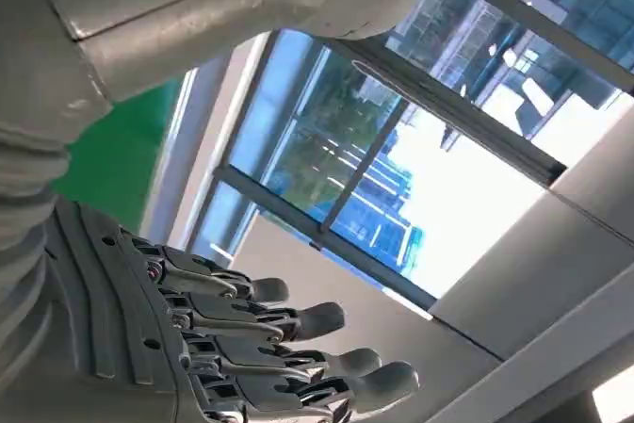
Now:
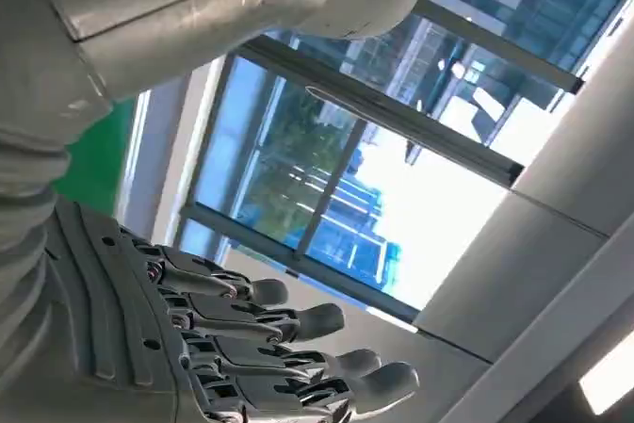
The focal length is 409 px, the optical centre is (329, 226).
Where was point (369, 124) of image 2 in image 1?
[410, 105]
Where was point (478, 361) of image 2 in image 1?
[489, 356]
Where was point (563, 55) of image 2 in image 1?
[625, 52]
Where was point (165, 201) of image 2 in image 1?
[200, 160]
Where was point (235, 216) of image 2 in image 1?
[265, 182]
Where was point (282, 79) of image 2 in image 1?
[327, 49]
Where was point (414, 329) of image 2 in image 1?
[429, 316]
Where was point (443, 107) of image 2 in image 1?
[487, 95]
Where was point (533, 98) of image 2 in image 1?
[586, 95]
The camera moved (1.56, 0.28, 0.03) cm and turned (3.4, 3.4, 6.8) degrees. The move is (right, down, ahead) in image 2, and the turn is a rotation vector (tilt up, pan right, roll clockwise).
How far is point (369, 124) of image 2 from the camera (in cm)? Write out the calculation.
In image 1: (410, 105)
Lens distortion: small
With the camera's turn undone = (410, 105) rotated by (-3.4, -3.4, -6.8) degrees = (371, 125)
Disparity in x = 371 − 369 = 2 px, too small to triangulate
Depth by eye ≈ 297.2 cm
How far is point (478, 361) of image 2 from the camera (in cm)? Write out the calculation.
In image 1: (489, 356)
Lens distortion: small
With the camera's turn undone = (489, 356) rotated by (-3.4, -3.4, -6.8) degrees = (480, 361)
Disparity in x = 480 − 478 = 2 px, too small to triangulate
Depth by eye ≈ 341.8 cm
